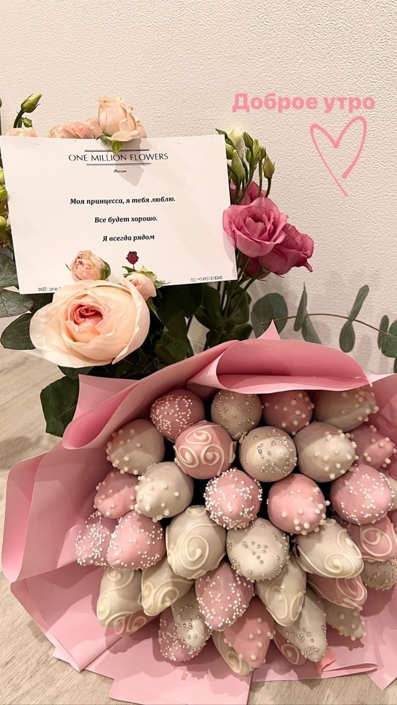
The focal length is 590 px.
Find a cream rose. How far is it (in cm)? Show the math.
Location: (91, 324)
Opposite edges: (30, 337), (147, 311)
Size in the image = sqrt((147 - 30)^2 + (337 - 311)^2) = 120 px
Real size ≈ 7.9 cm
Depth = focal length * real size / size in the image = 590 * 7.9 / 120 = 38.8 cm
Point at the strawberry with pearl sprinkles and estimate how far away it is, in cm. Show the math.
Location: (308, 629)
Opposite edges: (307, 659), (309, 588)
Size in the image = sqrt((309 - 307)^2 + (659 - 588)^2) = 71 px
Real size ≈ 4.8 cm
Depth = focal length * real size / size in the image = 590 * 4.8 / 71 = 39.9 cm
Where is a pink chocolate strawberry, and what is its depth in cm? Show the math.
Location: (252, 633)
Opposite edges: (247, 663), (257, 597)
Size in the image = sqrt((257 - 247)^2 + (663 - 597)^2) = 67 px
Real size ≈ 4.5 cm
Depth = focal length * real size / size in the image = 590 * 4.5 / 67 = 39.6 cm
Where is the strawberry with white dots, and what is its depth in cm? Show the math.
Location: (288, 410)
Opposite edges: (263, 407), (312, 414)
Size in the image = sqrt((312 - 263)^2 + (414 - 407)^2) = 49 px
Real size ≈ 3.4 cm
Depth = focal length * real size / size in the image = 590 * 3.4 / 49 = 40.9 cm
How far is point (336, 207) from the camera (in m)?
0.542
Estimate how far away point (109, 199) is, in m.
0.441
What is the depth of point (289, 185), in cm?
55.2
